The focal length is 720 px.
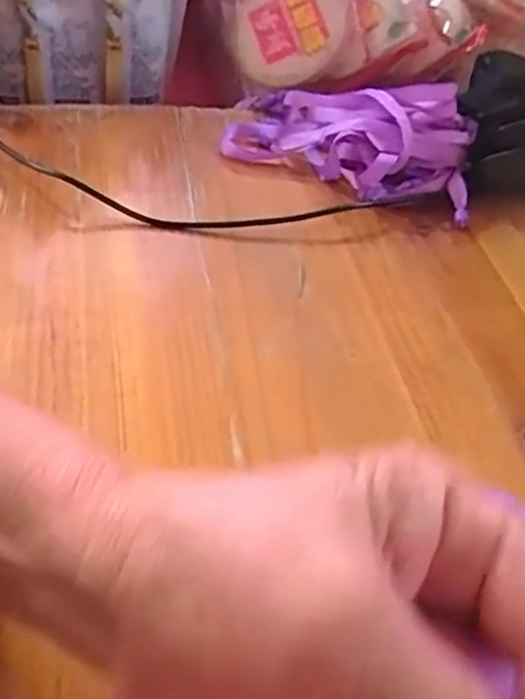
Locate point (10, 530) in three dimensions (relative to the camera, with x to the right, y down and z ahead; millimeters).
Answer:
(-63, 45, 181)

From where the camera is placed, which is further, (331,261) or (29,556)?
(331,261)

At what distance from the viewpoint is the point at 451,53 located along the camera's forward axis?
1.726ft

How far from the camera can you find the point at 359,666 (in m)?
0.128

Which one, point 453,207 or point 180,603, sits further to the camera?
point 453,207

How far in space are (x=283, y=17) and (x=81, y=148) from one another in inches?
7.25

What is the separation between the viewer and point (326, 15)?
1.671 feet

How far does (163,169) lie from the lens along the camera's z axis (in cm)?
43.3

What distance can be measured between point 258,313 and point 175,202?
3.77 inches

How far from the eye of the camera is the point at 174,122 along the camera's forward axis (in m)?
0.468

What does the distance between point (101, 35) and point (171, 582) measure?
0.456 meters

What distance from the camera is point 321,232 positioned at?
0.404 meters

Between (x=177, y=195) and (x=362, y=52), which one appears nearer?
(x=177, y=195)

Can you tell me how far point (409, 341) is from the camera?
35.4 centimetres

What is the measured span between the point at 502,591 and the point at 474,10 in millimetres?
517

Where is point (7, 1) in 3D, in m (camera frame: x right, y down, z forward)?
(-0.170, -0.232, 0.470)

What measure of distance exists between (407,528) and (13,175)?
0.338 meters

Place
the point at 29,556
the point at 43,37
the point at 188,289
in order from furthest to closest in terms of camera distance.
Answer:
1. the point at 43,37
2. the point at 188,289
3. the point at 29,556

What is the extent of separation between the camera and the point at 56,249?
375 mm

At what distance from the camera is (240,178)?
1.459ft

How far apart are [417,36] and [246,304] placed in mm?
281

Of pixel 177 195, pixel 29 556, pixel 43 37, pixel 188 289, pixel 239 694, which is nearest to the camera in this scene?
pixel 239 694

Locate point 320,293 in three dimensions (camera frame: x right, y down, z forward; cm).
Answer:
(3.0, -2.9, 37.1)
